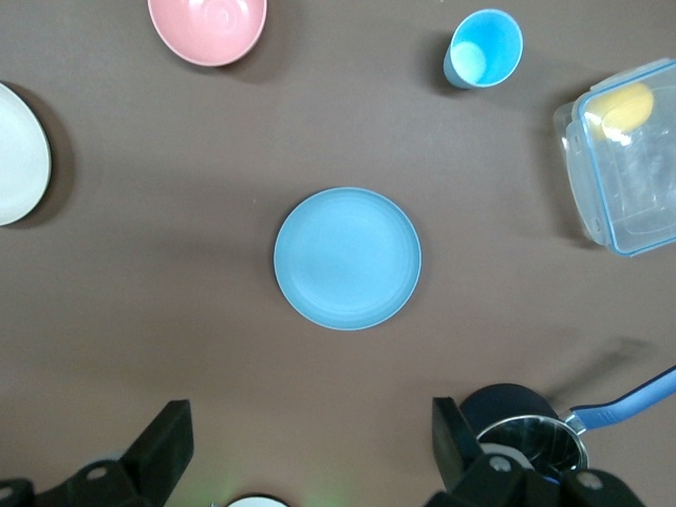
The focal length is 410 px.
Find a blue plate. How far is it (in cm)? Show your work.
Pixel: (349, 258)
Edges: (297, 207), (398, 309)
Span in the image = √((398 − 297)² + (309 − 207)²) = 144 px
Physical span ≈ 20.1 cm
Distance from the camera = focal length × physical span ÷ span in the image = 410 × 20.1 ÷ 144 = 57.2 cm
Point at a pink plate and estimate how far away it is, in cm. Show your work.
Pixel: (209, 32)
Edges: (158, 33), (260, 33)
Span in the image = 260 − 158 = 102 px
Physical span ≈ 12.0 cm
Distance from the camera = focal length × physical span ÷ span in the image = 410 × 12.0 ÷ 102 = 48.2 cm
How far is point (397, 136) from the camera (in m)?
0.54
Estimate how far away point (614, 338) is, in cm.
59.5
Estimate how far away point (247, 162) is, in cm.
55.1
